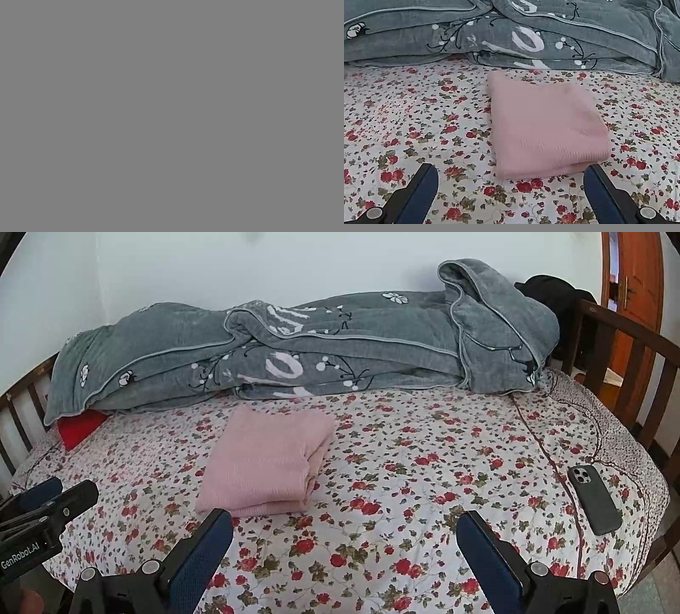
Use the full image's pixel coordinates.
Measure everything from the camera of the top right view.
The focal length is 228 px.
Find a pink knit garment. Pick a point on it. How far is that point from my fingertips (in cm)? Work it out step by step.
Where the fingertips would meet: pixel (510, 166), depth ≈ 13.1 cm
Pink knit garment: pixel (546, 129), depth ≈ 36.5 cm
Ahead = object depth - fingertip depth = 36.5 - 13.1 = 23.4 cm
Right of the fingertips ≈ 5.8 cm
Down from the fingertips ≈ 0.1 cm
Straight-line distance = sqrt(ahead^2 + right^2 + down^2) = sqrt(23.4^2 + 5.8^2 + 0.1^2) = 24.1 cm
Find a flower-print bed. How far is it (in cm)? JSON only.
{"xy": [367, 146], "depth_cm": 37.4}
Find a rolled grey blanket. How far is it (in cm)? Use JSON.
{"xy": [478, 28], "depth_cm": 59.9}
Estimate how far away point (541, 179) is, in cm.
34.4
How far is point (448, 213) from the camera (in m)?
0.291
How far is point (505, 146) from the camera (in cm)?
34.9
